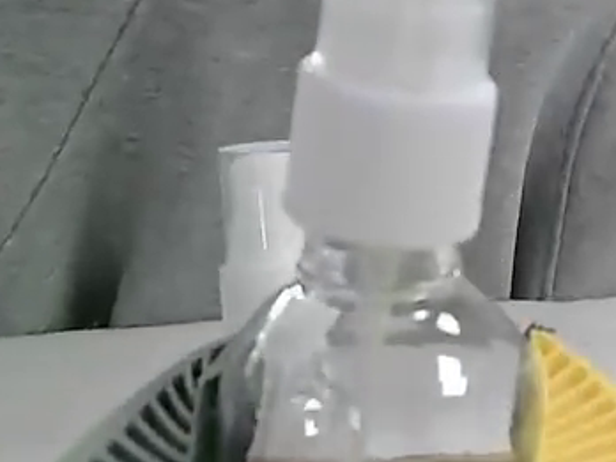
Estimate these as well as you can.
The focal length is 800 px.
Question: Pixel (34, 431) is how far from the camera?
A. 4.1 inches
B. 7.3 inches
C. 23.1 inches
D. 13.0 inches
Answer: D. 13.0 inches

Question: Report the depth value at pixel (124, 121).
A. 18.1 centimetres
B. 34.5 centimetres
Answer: B. 34.5 centimetres

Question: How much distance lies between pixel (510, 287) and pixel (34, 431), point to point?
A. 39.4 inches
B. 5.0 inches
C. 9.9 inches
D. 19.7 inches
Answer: C. 9.9 inches

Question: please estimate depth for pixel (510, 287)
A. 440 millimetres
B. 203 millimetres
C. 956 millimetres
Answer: A. 440 millimetres

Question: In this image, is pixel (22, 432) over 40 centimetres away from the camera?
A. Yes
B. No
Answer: B. No

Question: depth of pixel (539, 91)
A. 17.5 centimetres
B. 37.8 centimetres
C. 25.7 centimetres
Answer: B. 37.8 centimetres

